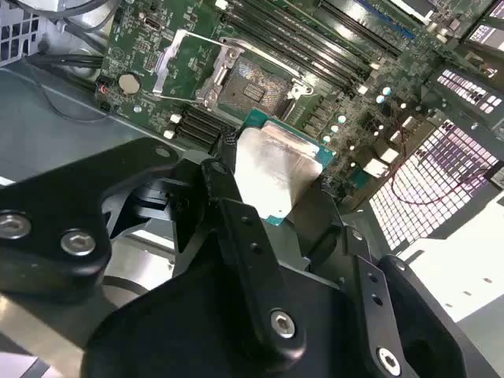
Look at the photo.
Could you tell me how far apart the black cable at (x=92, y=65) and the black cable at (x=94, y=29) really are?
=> 35 mm
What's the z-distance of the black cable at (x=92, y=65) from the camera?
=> 310 mm
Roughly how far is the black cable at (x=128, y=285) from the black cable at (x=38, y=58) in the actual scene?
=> 262 mm
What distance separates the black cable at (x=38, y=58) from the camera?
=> 299 mm
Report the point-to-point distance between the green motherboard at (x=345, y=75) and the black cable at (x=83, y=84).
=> 269 mm
